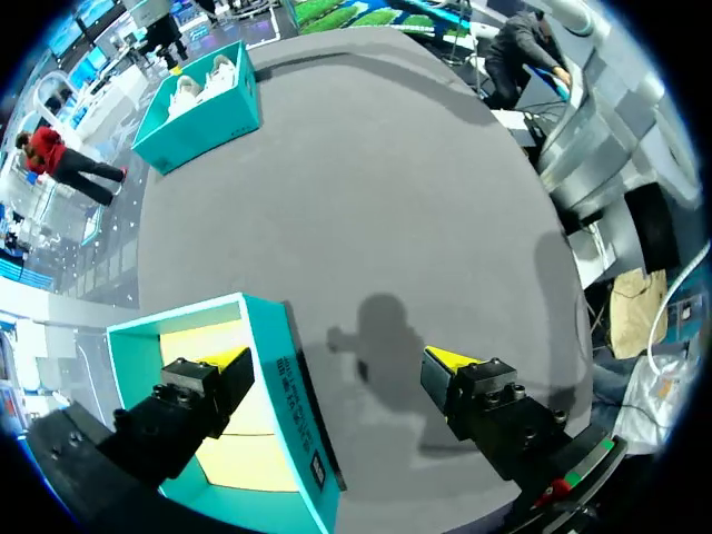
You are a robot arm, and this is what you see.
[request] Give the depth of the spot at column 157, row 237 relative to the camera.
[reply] Seen from the camera, the spot at column 157, row 237 lies at a depth of 40.4 centimeters.
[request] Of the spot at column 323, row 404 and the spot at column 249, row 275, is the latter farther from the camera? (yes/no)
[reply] yes
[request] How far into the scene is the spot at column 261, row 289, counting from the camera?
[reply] The spot at column 261, row 289 is at a depth of 36.9 centimeters.
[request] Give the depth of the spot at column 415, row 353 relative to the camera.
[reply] The range from the camera to the spot at column 415, row 353 is 33.6 centimeters.
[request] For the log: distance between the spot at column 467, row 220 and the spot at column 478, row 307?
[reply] The real-world distance between the spot at column 467, row 220 and the spot at column 478, row 307 is approximately 15.4 centimeters.
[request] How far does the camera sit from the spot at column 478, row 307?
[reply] Seen from the camera, the spot at column 478, row 307 lies at a depth of 34.5 centimeters.
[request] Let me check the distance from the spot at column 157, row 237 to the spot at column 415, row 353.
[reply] From the spot at column 157, row 237 to the spot at column 415, row 353 it is 58.0 centimeters.
